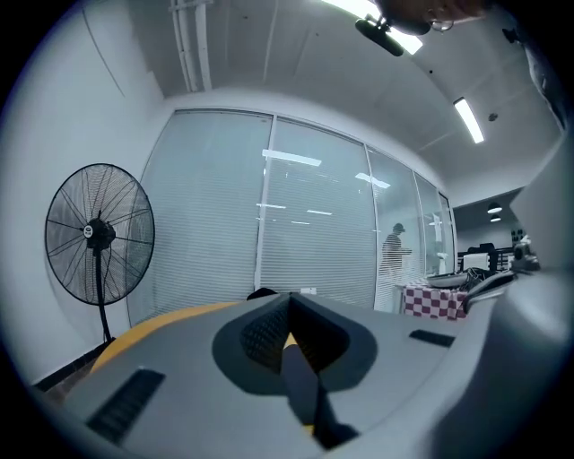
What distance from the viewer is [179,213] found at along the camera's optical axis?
78.3cm

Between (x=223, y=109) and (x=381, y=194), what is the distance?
178.3 cm

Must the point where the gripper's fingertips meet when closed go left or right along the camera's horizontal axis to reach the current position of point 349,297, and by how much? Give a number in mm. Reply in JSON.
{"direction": "right", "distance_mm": 503}

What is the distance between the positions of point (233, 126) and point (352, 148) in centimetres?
119.1

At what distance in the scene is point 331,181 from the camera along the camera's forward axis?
110.4 cm

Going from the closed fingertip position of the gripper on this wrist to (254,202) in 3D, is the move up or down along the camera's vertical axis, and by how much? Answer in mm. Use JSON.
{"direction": "up", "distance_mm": 250}

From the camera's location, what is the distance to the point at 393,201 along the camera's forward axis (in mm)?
1291

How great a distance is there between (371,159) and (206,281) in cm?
194.9

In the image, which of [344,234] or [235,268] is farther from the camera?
[344,234]

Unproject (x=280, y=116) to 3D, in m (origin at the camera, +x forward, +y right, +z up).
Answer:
(1.073, -0.069, 1.084)

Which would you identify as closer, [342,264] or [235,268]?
[235,268]

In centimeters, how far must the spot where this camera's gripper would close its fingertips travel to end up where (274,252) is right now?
81.3

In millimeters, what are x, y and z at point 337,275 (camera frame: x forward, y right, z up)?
(998, 393, -358)

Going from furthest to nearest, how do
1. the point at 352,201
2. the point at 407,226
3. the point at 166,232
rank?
the point at 407,226
the point at 352,201
the point at 166,232

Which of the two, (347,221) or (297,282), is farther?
(347,221)

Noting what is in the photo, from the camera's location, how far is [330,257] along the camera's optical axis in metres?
1.004

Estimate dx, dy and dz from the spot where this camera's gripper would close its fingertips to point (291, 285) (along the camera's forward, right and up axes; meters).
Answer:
(0.796, 0.023, -0.334)

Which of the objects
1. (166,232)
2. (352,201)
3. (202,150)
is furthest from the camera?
(352,201)

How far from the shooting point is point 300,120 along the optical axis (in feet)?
3.647

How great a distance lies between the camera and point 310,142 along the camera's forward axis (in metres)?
1.121

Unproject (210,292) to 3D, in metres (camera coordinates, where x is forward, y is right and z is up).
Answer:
(0.770, -0.503, -0.409)

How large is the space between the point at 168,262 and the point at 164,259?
0.110 feet

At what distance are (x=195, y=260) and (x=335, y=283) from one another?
1.020 m

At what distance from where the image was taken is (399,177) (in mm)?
1404

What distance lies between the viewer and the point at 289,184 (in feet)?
3.300

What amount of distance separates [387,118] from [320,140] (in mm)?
1790

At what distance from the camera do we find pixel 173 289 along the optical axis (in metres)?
0.705
